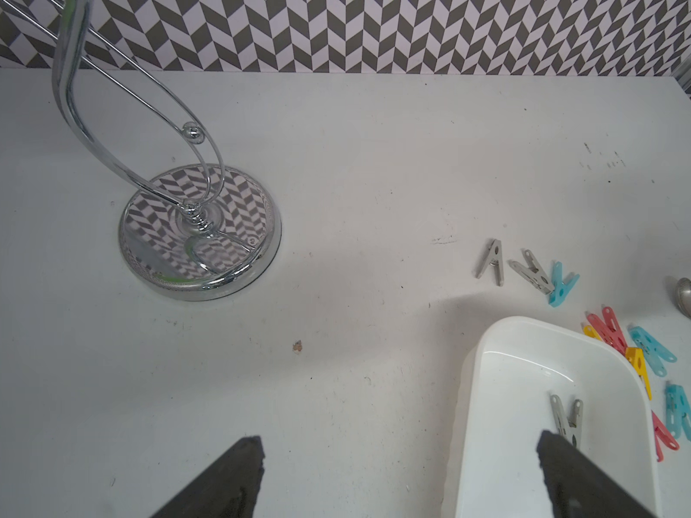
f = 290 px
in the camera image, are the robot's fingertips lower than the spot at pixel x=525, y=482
no
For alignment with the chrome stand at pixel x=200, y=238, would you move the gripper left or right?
left
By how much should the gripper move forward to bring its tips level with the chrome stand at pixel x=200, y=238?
~22.5 cm
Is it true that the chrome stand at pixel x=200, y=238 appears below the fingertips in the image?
no
